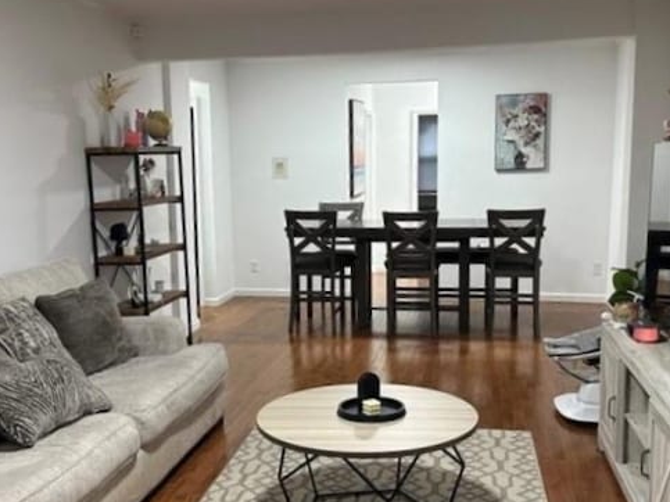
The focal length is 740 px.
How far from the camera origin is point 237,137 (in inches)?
307

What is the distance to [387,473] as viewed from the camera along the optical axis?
3.44 m

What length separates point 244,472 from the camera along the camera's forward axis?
11.4ft

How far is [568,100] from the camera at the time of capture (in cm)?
711

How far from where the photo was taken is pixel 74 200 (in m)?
4.78

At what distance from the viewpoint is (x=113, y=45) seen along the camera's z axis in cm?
526

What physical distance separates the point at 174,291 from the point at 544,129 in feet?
12.8

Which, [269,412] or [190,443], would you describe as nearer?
[269,412]

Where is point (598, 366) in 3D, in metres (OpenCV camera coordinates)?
(1.49, 0.66, 4.21)

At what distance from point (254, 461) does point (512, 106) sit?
4824 mm

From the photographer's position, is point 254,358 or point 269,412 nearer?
point 269,412

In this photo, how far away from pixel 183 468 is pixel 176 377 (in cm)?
45

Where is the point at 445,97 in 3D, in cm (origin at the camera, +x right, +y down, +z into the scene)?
(109, -150, 737)

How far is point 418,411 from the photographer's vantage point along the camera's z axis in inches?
119

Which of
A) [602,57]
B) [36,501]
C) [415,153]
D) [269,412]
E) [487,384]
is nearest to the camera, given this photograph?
[36,501]

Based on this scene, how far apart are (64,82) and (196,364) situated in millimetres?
2108

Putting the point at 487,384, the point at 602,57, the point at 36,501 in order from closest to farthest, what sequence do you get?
the point at 36,501 < the point at 487,384 < the point at 602,57

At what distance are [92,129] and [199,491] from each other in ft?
8.97

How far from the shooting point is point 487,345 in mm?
5672

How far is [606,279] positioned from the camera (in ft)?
23.7

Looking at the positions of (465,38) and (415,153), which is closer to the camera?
(465,38)

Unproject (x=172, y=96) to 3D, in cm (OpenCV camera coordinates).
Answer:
(-130, -123, 597)

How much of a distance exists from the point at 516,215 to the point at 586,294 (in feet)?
6.21
